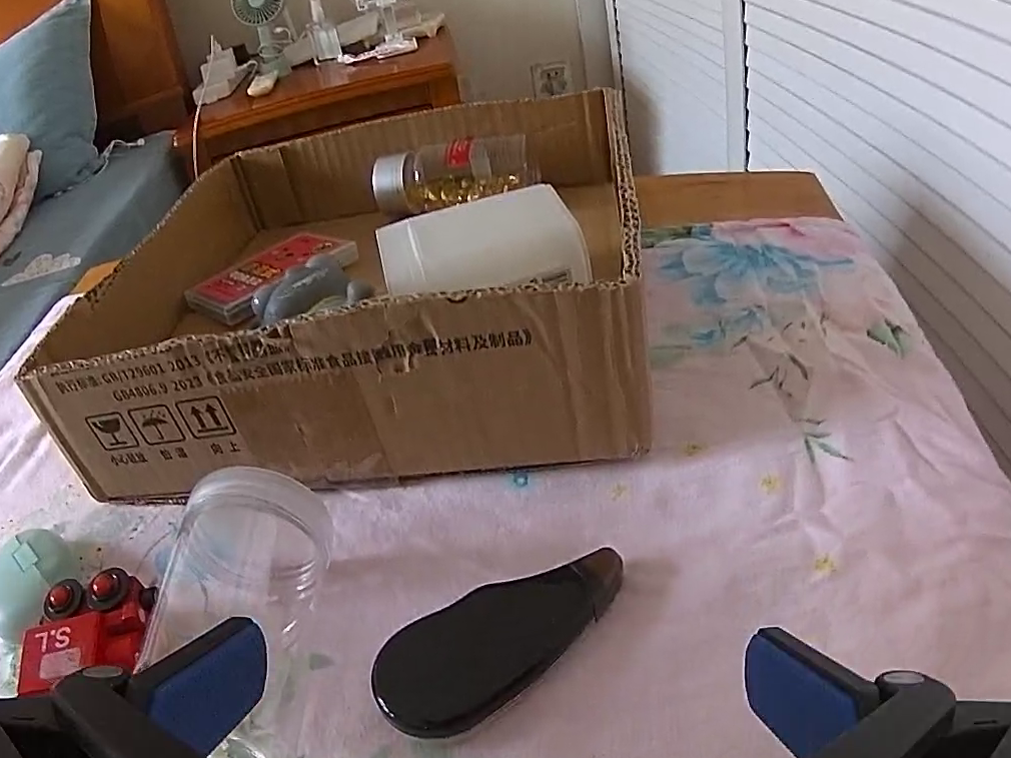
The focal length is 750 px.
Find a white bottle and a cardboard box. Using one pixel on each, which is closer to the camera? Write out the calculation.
White bottle: at (514, 237), depth ≈ 30.1 cm
Cardboard box: at (146, 396), depth ≈ 26.4 cm
Compare the depths: 26.4 < 30.1
Closer: cardboard box
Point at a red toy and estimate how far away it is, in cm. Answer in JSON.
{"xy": [91, 626], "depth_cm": 22.4}
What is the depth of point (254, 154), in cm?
44.2
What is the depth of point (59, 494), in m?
0.330
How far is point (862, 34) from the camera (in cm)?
45.8
